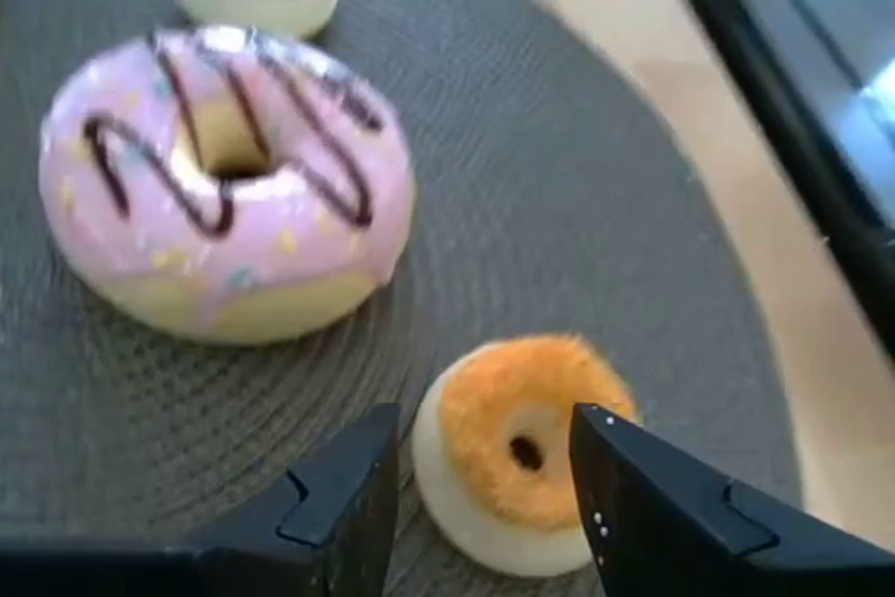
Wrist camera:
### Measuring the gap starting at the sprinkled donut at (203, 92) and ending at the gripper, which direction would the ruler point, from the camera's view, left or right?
right

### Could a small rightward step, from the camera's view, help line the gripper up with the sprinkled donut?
no

